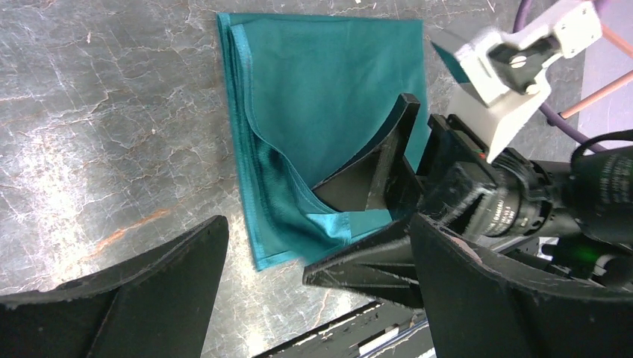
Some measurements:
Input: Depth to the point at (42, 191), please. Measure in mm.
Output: The camera is 215 mm from the point at (42, 191).
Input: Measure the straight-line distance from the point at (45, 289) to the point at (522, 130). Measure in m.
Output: It comes to 0.653 m.
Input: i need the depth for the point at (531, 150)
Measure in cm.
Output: Roughly 58.4 cm.
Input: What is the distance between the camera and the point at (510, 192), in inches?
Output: Somewhere near 7.9 in.
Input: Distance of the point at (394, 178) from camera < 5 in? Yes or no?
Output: No
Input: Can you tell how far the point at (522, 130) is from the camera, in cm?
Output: Roughly 55.4 cm.
